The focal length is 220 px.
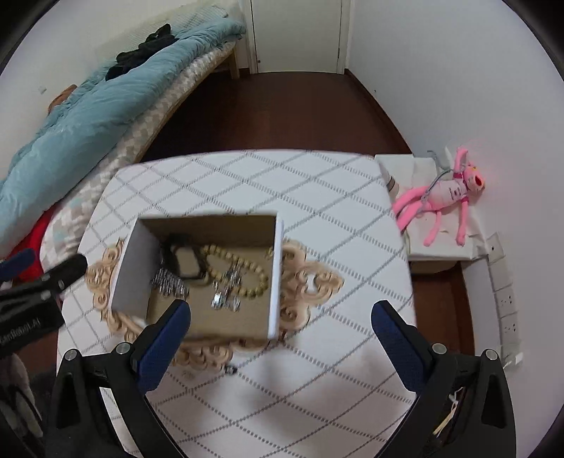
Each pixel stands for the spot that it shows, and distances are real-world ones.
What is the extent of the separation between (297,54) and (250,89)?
653 millimetres

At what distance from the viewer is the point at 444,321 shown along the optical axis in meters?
0.581

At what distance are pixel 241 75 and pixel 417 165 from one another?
1.875 m

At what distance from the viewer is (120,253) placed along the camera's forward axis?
0.904 ft

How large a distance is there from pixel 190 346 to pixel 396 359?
22.2cm

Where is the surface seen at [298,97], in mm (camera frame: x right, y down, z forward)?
(129, -1021, 1328)

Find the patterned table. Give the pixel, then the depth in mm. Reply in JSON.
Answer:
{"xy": [317, 225], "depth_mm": 287}

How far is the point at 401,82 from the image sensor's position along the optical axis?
0.802 metres

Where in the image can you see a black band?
(182, 258)

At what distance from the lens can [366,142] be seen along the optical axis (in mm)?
1058

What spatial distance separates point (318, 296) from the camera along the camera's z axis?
241 mm

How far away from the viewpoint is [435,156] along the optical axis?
0.642 m

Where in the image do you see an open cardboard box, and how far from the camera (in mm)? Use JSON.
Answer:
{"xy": [275, 267], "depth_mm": 185}

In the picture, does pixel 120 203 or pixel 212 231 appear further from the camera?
pixel 120 203

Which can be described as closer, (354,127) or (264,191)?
(264,191)

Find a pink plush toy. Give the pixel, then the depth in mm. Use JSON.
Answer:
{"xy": [447, 198], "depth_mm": 536}

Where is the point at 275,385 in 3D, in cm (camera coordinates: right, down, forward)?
(-0.6, 15.6, 19.4)

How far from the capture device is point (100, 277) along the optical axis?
0.255m

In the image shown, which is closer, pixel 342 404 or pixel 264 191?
pixel 342 404

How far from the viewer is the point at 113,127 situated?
14.50 inches

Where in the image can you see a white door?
[296,31]

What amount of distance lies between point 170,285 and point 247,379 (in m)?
0.148

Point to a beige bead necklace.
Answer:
(246, 271)
